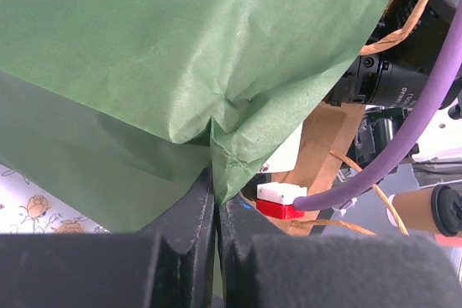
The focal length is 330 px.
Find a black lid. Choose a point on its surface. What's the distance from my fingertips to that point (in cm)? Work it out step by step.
Where the fingertips would meet: at (217, 178), depth: about 14.9 cm
Black lid: at (449, 215), depth: about 55.0 cm
Forward = object depth - fingertip depth = 55.0 - 14.9 = 40.1 cm
Right of the fingertips: about 38.9 cm
Down from the fingertips: about 11.2 cm
Distance = sqrt(forward^2 + right^2 + down^2) = sqrt(40.1^2 + 38.9^2 + 11.2^2) = 57.0 cm
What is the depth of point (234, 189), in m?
0.110
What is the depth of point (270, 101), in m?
0.124
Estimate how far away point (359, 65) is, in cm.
19.3
